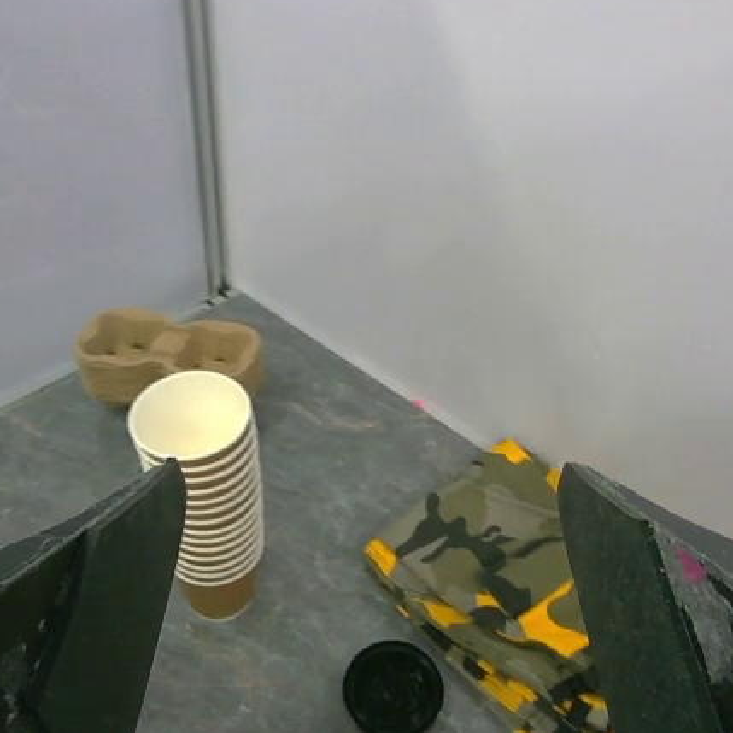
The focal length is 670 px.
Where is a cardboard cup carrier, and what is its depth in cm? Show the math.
Position in the image: (163, 354)
Edges: (77, 363), (260, 341)
Apparent size = √((260 - 77)² + (363 - 341)²) = 184 px
True size ≈ 21.5 cm
Depth = focal length · true size / apparent size = 670 · 21.5 / 184 = 78.3 cm
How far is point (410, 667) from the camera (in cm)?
62.2
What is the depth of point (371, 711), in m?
0.59
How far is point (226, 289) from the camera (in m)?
1.10
